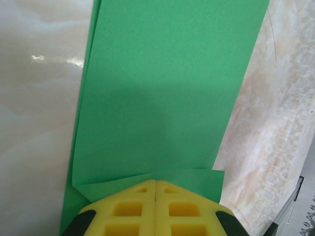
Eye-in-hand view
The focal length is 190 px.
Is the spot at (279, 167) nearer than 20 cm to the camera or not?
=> Nope
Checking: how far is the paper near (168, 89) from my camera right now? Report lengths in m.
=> 0.082 m
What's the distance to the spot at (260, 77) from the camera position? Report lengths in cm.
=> 14.4 cm
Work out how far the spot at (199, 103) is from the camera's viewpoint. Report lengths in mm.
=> 99 mm
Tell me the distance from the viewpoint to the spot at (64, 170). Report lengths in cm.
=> 6.2 cm
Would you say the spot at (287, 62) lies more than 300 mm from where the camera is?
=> Nope
